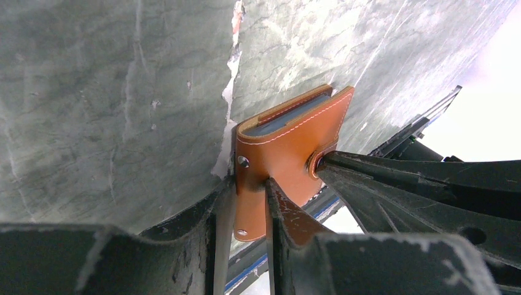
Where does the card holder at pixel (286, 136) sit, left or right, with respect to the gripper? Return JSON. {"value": "right"}
